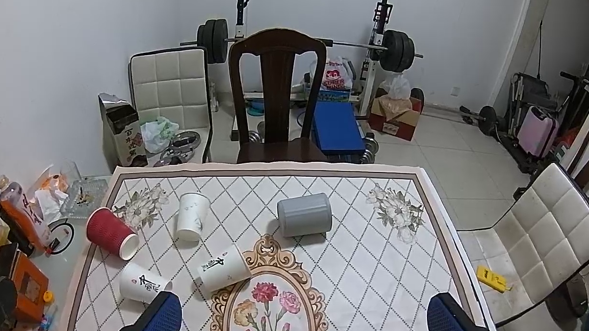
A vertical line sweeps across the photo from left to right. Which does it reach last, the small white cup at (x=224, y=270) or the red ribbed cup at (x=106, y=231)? the small white cup
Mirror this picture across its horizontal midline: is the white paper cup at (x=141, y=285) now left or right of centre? left
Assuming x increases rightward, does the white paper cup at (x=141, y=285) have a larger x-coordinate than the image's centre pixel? no
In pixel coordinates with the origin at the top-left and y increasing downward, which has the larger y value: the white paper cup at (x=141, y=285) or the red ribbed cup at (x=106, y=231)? the white paper cup
